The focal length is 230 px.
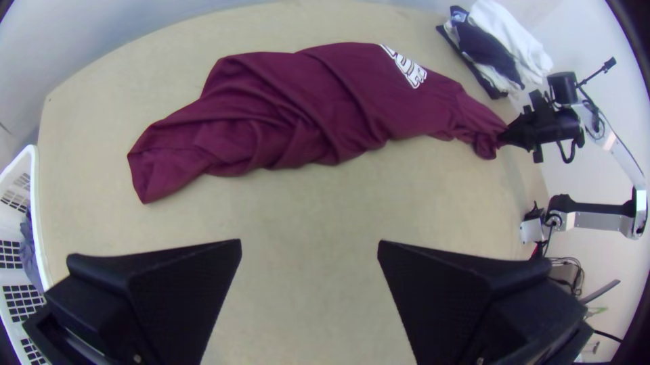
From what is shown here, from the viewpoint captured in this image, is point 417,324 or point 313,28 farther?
point 313,28

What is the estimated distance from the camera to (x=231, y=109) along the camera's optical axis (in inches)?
10.30

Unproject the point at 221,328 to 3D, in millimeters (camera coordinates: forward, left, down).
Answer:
(228, 103, 168)

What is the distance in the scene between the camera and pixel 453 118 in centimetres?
34.7

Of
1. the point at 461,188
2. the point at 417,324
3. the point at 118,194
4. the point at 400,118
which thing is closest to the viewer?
the point at 417,324

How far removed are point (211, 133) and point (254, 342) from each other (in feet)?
0.85

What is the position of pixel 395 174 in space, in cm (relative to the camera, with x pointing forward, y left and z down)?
(32.6, -12.6, -1.9)

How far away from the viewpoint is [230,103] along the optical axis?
0.865 ft

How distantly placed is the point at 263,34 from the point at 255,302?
16.48 inches

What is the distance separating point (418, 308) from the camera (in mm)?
69

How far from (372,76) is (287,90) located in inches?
5.28

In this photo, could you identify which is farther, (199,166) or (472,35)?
(472,35)

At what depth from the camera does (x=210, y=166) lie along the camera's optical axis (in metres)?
0.26

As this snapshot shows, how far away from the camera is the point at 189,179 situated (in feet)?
0.85

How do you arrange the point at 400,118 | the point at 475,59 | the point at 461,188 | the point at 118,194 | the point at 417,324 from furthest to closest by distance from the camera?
the point at 475,59
the point at 461,188
the point at 400,118
the point at 118,194
the point at 417,324

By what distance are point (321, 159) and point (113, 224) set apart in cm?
29.4

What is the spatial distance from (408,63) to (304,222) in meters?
0.32

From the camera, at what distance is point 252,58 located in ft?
0.87

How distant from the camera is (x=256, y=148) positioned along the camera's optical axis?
25.9 cm

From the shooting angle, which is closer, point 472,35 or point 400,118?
point 400,118

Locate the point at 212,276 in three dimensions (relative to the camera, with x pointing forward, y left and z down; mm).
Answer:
(80, 37, 34)

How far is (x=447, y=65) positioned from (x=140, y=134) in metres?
0.64

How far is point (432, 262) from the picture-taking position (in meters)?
0.07
